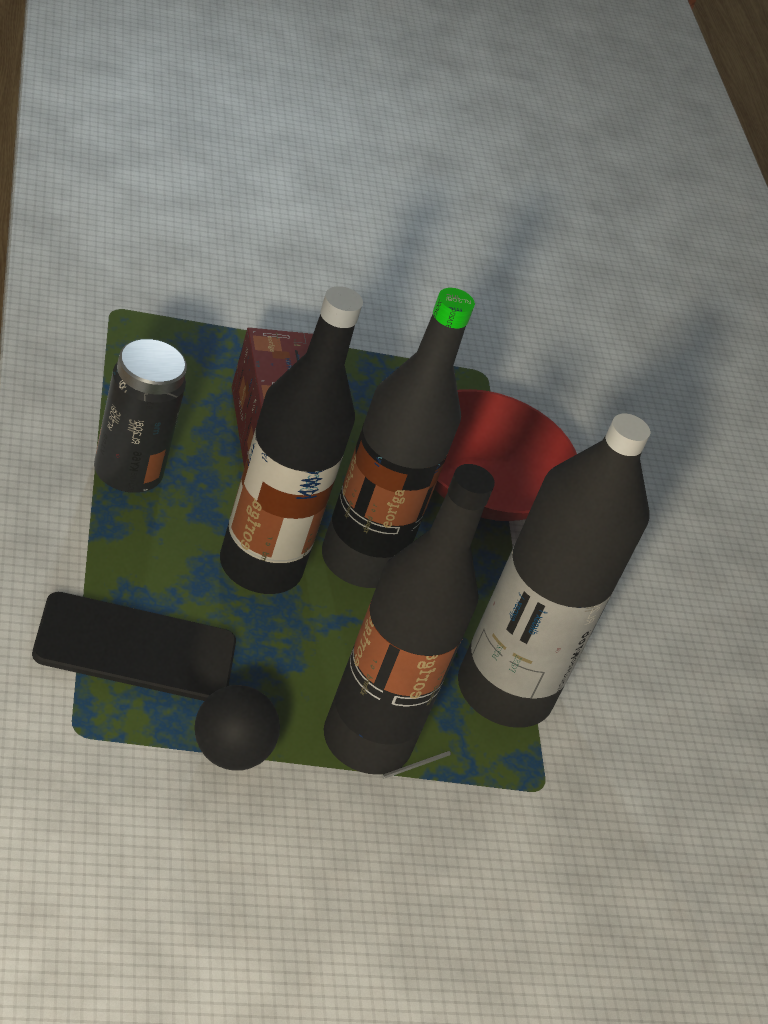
The photo places the bottle @ [558, 579] at a depth of 1.4 m.
The jar @ [140, 415] has a depth from the camera of 1.5 m.
The spot at [310, 402] is at a depth of 1.4 m.
The spot at [349, 364] appears at a camera distance of 1.8 m.
The spot at [325, 170] sits 2.1 m from the camera.
The jar @ [140, 415] lies at a distance from the bottle @ [558, 579] of about 0.4 m.
Given the spot at [253, 83] and the spot at [267, 994], the farther one from the lens is the spot at [253, 83].
In this image, the depth of the spot at [174, 123] is roughly 2.0 m.
